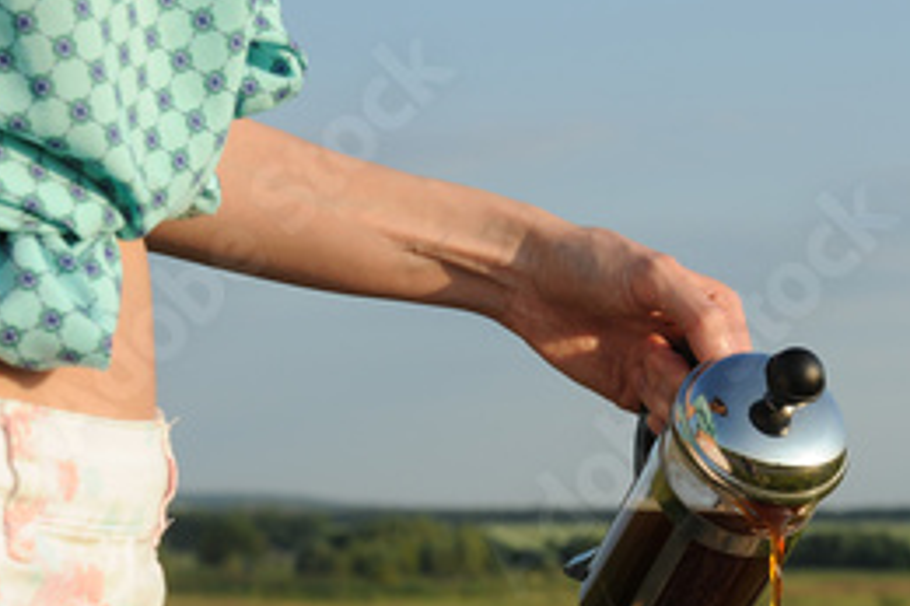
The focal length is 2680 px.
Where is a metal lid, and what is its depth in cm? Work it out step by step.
Position in the image: (764, 425)
Opposite edges: (680, 387), (845, 471)
Apparent size = √((845 - 680)² + (471 - 387)²) = 185 px
Real size ≈ 8.3 cm
Depth = focal length · real size / apparent size = 2680 · 8.3 / 185 = 120.2 cm
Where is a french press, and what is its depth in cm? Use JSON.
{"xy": [712, 513], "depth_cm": 124.6}
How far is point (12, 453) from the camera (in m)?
0.931
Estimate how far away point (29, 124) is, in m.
0.934
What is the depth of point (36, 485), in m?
0.938
